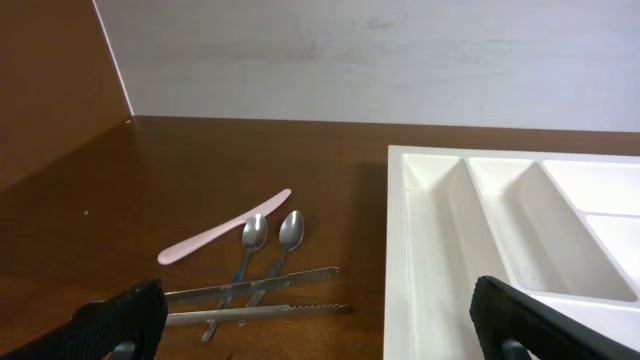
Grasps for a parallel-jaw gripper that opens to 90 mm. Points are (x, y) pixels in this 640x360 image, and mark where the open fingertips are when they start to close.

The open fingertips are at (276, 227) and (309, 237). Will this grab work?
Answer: Yes

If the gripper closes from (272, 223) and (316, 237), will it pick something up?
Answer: Yes

